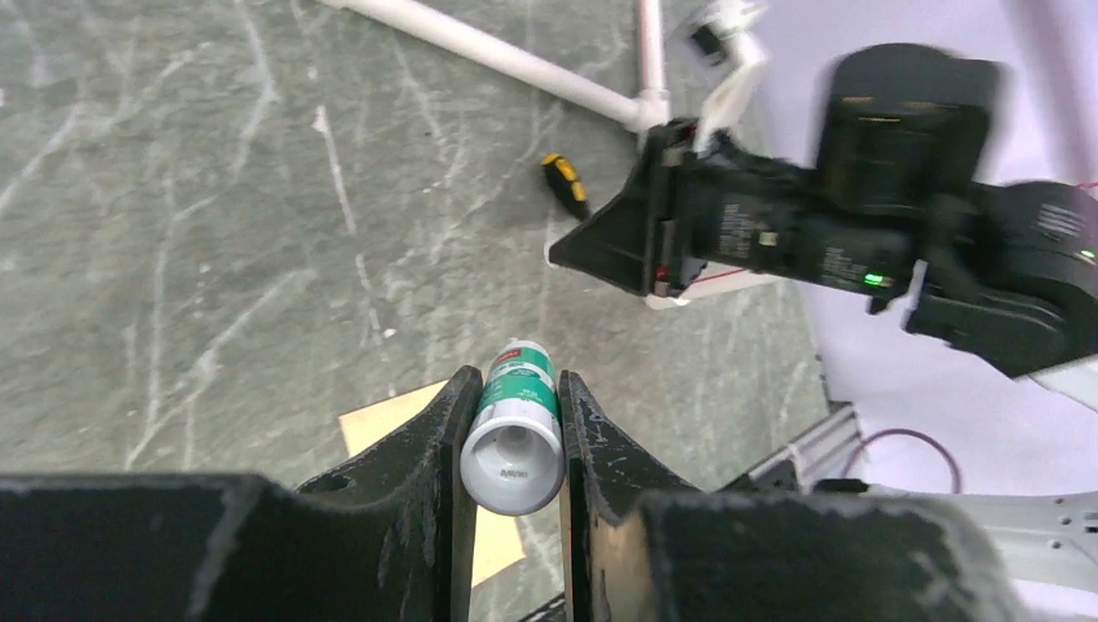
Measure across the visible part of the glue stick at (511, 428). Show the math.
Physical span ~ 1.7 cm
Edge pixels: (470, 428), (560, 428)
Span in pixels = 560 - 470 = 90 px
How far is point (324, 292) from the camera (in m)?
0.400
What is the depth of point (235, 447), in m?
0.355
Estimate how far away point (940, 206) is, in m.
0.245
